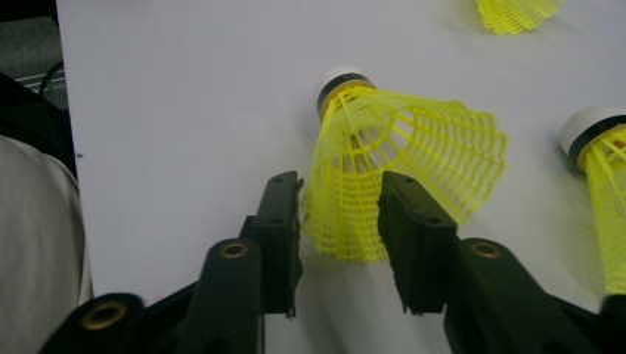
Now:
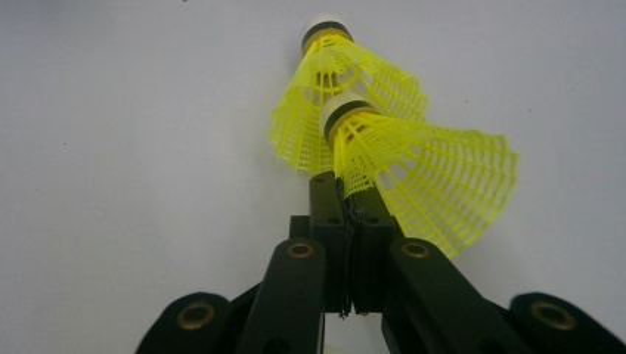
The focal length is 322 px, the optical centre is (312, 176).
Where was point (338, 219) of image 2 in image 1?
on the gripper
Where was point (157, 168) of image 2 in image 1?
[380, 33]
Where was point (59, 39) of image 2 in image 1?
out of view
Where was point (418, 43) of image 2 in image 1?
out of view
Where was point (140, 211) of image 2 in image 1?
[381, 56]
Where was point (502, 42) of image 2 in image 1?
out of view
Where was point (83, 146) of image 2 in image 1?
[319, 23]
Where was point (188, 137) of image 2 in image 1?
[393, 17]
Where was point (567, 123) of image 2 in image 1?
out of view
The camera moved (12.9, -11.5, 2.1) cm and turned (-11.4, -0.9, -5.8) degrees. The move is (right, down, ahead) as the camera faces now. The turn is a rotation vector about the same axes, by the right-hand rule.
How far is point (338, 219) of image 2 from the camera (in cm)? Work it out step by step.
In image 1: it moves with the camera, so can't triangulate
Depth: about 8.1 cm
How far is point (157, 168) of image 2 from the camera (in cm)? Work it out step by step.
In image 1: (380, 33)
Lens distortion: small
Without the rotation = (380, 33) rotated by (11.4, 0.9, 5.8) degrees = (413, -44)
Shift in x = 413 - 157 = 256 px
Pixels from centre = 413 - 312 = 101 px
Depth = (focal length * move right - pixels from centre * move ahead) / shift = (322 * 12.9 - 101 * 2.1) / 256 = (4153.8 - 212.1) / 256 = 3941.7 / 256 = 15.4 cm
